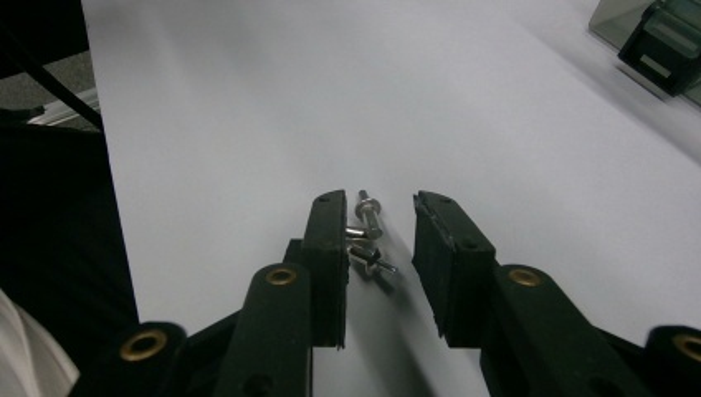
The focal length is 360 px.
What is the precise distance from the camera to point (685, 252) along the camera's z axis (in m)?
0.11

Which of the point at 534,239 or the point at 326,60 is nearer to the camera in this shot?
the point at 534,239

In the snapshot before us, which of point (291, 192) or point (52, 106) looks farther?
point (52, 106)

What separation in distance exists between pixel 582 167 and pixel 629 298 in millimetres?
47

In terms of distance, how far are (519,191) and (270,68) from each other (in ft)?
0.39

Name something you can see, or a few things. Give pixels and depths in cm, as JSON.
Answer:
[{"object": "small screws", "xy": [372, 232], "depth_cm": 11.6}, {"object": "box latch", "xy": [662, 45], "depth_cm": 13.0}]

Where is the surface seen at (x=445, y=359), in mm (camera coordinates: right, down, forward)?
(27, 45, 101)

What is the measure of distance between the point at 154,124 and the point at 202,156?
0.104 feet

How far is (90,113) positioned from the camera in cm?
31.3

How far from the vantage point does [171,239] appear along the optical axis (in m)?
0.13

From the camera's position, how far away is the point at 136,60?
178 mm

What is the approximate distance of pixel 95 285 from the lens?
0.21m

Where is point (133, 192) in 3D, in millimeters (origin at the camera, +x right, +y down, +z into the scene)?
(-84, -2, 138)

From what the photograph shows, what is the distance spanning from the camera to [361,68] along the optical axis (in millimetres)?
162

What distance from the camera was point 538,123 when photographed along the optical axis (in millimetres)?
140

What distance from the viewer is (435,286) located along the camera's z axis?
0.08 meters

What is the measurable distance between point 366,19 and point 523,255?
0.14 metres

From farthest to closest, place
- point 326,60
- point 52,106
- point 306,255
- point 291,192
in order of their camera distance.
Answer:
point 52,106
point 326,60
point 291,192
point 306,255
